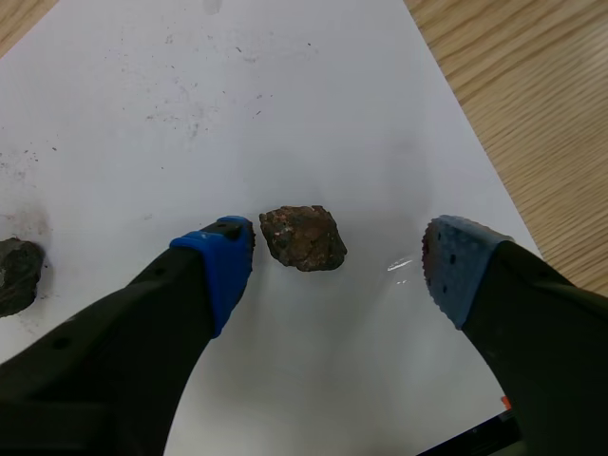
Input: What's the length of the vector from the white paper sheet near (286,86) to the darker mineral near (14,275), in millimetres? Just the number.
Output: 104
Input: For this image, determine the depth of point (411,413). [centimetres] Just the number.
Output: 15.5
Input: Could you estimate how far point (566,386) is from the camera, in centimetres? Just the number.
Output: 7.6
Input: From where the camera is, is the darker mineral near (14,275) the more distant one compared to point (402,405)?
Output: No
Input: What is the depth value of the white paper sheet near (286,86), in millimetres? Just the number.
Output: 106
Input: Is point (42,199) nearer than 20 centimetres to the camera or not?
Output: Yes
